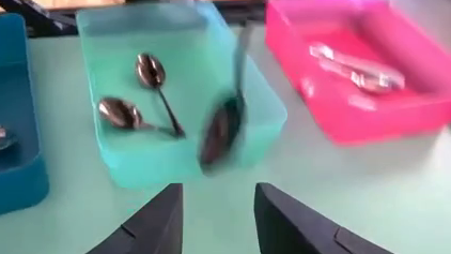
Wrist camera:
Input: What's the straight-line gap from fingertip to the green tray near x=173, y=90? (in inches)
Output: 14.1 in
